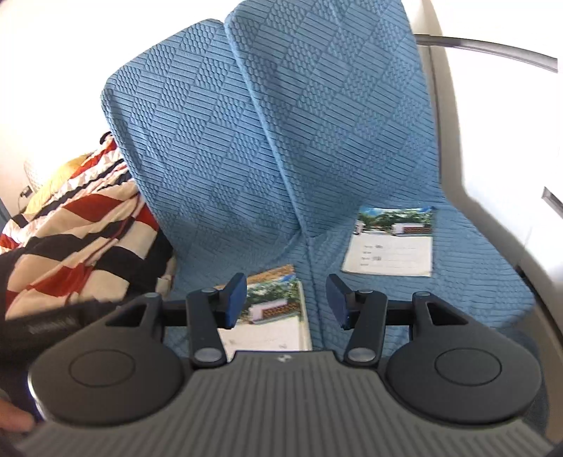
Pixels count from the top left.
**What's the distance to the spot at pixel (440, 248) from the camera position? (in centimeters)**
45.0 centimeters from the camera.

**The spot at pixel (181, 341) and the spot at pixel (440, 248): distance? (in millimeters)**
They're about 551 millimeters apart.

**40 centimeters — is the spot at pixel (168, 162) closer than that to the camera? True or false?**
false

